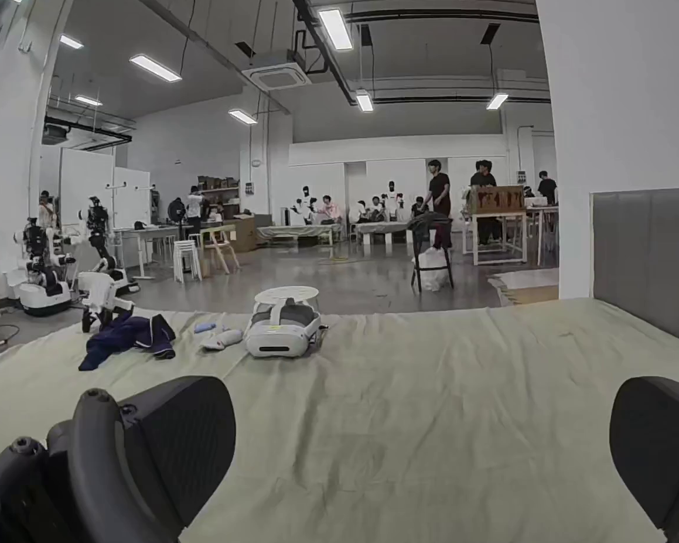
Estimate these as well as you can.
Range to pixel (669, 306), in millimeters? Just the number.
542
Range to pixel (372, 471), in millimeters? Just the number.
416
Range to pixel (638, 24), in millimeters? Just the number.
497
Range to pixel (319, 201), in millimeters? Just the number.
7558
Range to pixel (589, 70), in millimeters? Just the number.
850
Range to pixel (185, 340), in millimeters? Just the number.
963
